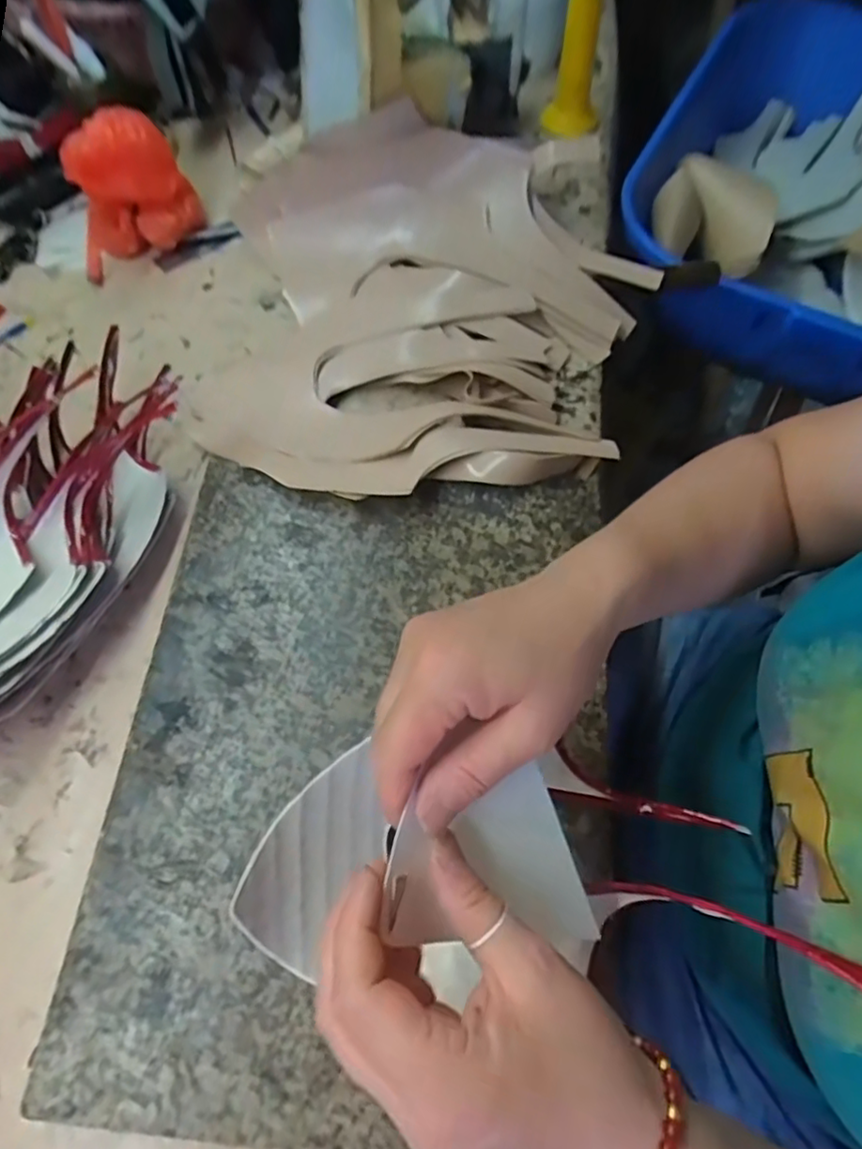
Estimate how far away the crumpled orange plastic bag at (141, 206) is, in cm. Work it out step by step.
Edges: (98, 109), (167, 251)
Actual size ≈ 14.6 cm
Size in pixels = √((167 - 98)² + (251 - 109)²) = 158 px
Focal length ≈ 600 px
Distance = focal length × actual size / size in pixels = 600 × 14.6 / 158 = 55.4 cm
